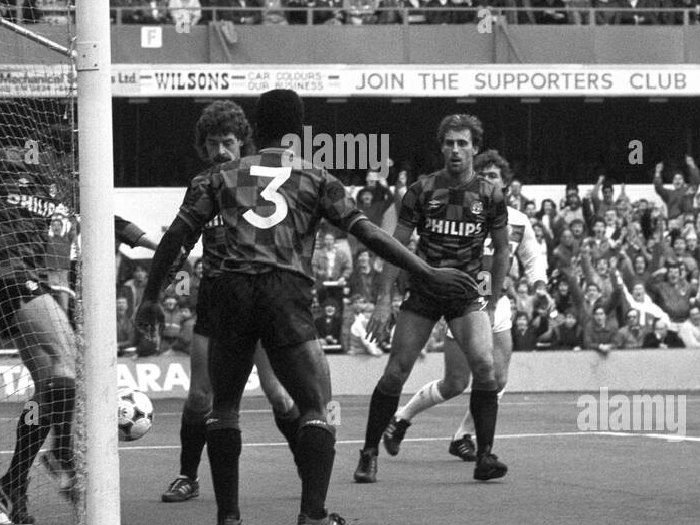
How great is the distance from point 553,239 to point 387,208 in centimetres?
237

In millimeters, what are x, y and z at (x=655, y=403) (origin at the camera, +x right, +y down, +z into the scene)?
(3456, 1599, 22479)

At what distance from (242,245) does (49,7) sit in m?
4.17

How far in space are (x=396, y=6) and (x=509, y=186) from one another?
4.87 metres

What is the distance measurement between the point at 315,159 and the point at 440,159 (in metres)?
2.04

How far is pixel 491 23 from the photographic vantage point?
3160cm

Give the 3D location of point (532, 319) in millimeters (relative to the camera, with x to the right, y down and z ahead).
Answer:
(2375, 738, 25789)

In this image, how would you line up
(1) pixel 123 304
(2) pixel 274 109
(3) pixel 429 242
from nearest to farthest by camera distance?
(2) pixel 274 109
(3) pixel 429 242
(1) pixel 123 304

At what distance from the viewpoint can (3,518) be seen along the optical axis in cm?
1028

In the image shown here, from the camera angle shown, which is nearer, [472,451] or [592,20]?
[472,451]

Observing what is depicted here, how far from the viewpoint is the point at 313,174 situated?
9.26 meters

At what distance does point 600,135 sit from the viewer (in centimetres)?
3292

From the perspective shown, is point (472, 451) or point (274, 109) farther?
point (472, 451)

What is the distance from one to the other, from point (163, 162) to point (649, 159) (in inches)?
324

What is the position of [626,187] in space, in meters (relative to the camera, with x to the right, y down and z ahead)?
(4.49, -1.22, 32.14)

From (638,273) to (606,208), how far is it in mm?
2749

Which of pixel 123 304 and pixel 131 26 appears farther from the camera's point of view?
pixel 131 26

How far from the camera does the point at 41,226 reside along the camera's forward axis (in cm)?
1022

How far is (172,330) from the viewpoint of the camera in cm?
2463

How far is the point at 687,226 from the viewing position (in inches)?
1134

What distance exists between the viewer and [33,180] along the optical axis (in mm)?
10323

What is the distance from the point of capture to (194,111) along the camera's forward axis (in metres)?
31.4

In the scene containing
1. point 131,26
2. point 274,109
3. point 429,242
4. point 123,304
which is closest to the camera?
point 274,109
